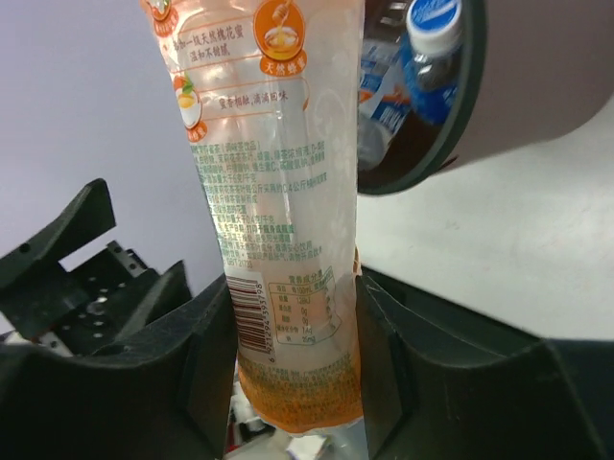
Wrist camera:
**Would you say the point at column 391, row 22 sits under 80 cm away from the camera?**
Yes.

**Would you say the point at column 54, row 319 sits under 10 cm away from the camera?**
No.

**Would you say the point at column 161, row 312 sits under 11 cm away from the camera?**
No.

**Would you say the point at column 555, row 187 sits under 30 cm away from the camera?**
No.

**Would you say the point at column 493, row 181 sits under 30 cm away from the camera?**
No.

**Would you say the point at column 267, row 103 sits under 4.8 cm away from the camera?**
No.

